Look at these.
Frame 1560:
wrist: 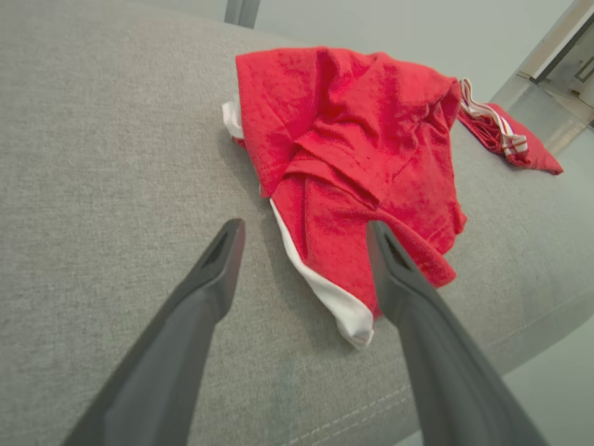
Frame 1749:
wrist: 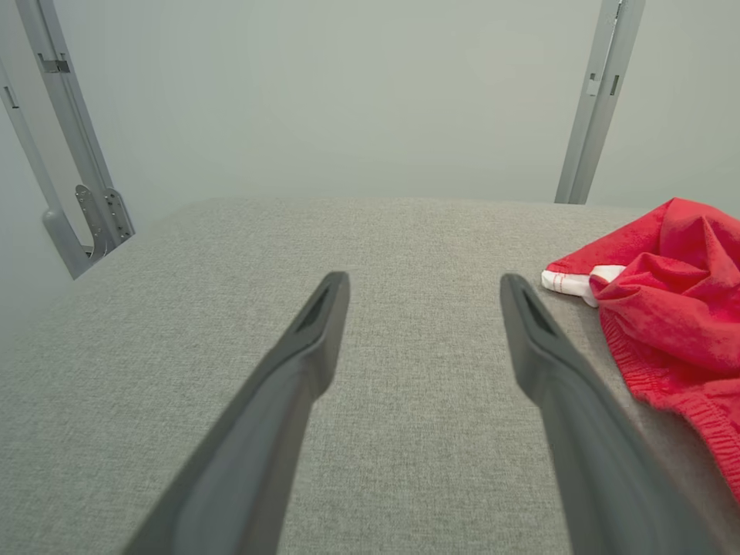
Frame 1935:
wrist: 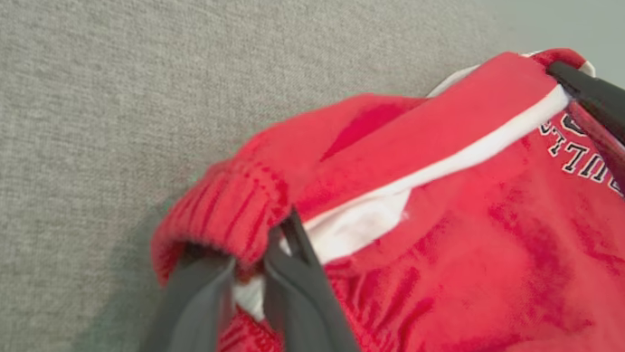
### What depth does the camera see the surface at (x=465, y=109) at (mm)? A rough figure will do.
199

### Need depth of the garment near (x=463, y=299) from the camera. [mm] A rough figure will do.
163

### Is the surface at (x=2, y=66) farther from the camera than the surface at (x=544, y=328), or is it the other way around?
surface at (x=544, y=328)

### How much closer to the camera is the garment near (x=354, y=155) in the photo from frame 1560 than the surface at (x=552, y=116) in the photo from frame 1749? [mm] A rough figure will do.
495

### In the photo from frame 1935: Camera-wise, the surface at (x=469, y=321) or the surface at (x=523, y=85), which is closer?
surface at (x=469, y=321)

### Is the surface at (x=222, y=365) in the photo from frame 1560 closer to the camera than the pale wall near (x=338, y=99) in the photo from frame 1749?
yep

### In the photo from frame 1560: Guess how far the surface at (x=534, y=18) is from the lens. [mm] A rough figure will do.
873

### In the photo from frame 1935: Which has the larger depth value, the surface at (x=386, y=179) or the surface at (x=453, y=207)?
surface at (x=453, y=207)

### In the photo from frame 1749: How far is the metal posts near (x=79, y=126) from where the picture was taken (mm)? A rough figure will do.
805

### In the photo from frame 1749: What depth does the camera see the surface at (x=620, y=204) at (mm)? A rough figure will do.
750

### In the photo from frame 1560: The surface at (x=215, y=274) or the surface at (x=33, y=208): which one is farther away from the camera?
surface at (x=33, y=208)

